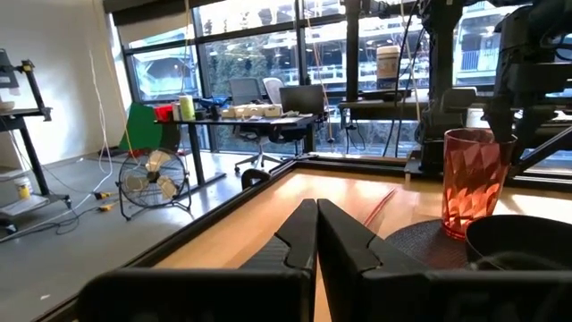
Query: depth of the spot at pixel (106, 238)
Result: In this image, the depth of the spot at pixel (106, 238) is roughly 93.8 in.
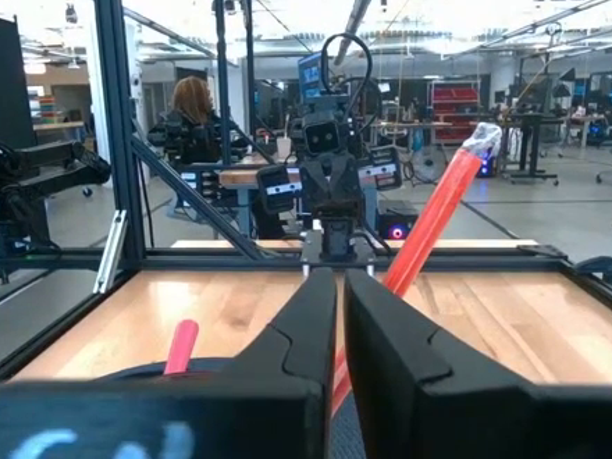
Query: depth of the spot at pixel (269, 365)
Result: In this image, the depth of the spot at pixel (269, 365) is roughly 2.4 in.
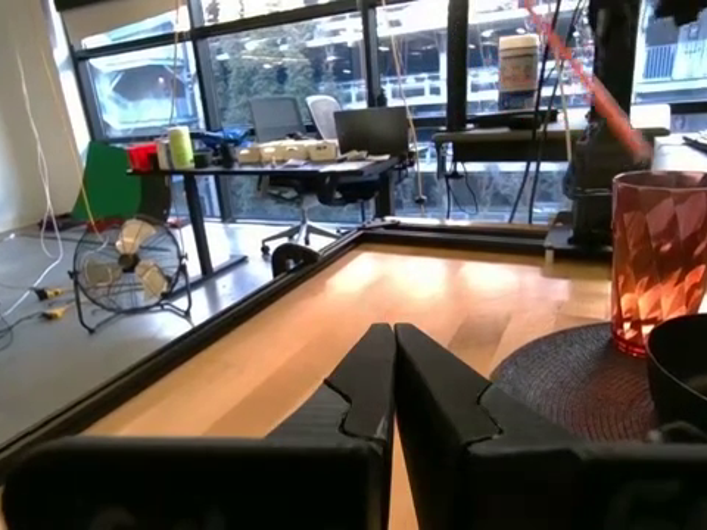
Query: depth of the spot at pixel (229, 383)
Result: In this image, the depth of the spot at pixel (229, 383) is roughly 18.4 in.
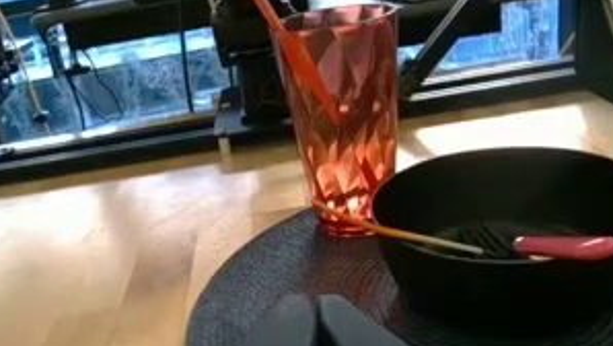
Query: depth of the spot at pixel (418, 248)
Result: In this image, the depth of the spot at pixel (418, 248) is roughly 14.5 in.
